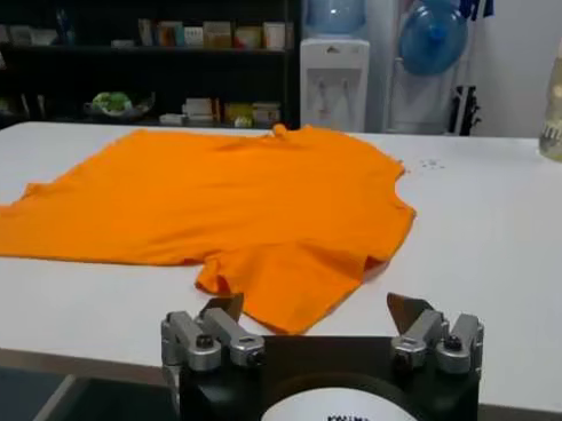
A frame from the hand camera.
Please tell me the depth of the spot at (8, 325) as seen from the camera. Depth: 336 mm.
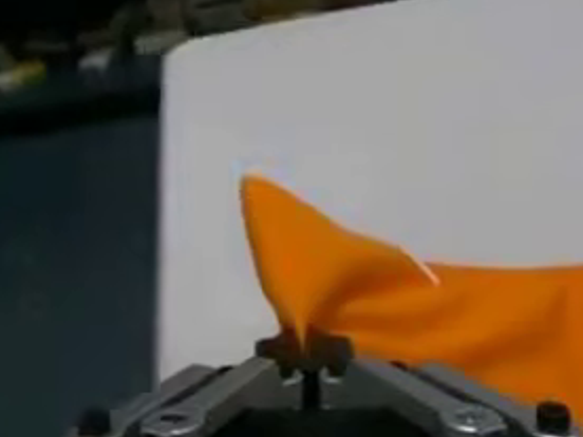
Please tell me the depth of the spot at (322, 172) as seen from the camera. Depth: 461 mm.
